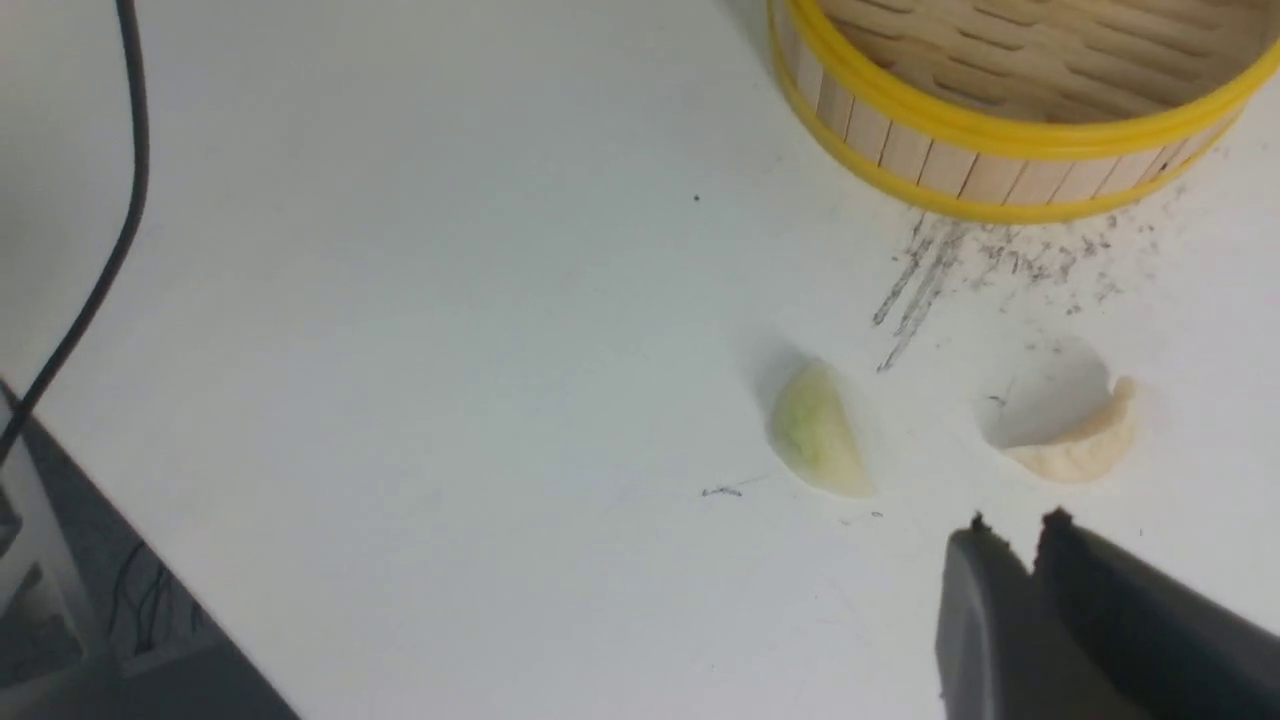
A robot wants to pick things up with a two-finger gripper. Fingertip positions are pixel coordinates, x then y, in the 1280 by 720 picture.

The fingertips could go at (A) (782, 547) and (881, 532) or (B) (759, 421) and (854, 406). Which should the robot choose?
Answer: B

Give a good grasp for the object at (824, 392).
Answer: [[755, 449], [868, 416]]

